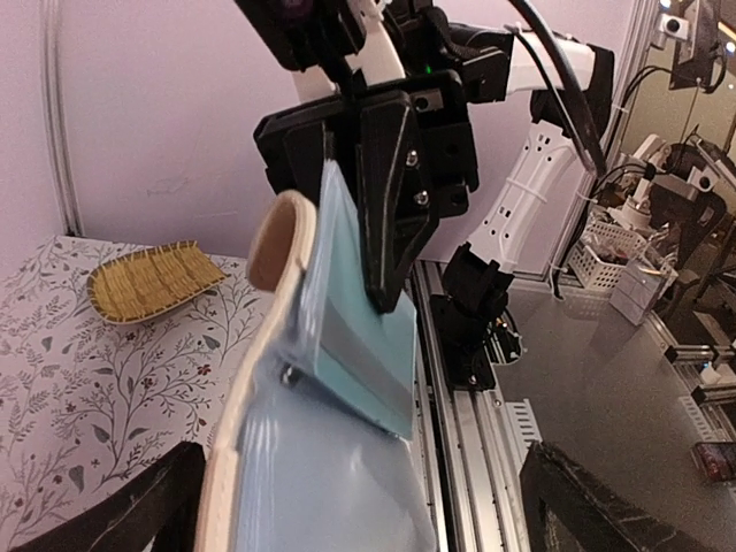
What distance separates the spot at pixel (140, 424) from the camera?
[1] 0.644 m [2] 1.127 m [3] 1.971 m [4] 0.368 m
[4] 0.368 m
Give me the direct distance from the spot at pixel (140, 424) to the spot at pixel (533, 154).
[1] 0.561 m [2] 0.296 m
[1] 0.561 m
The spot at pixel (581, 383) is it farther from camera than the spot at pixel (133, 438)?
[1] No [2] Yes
[2] Yes
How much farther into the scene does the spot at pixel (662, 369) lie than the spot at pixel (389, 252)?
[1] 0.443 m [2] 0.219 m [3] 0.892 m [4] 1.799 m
[1] 0.443 m
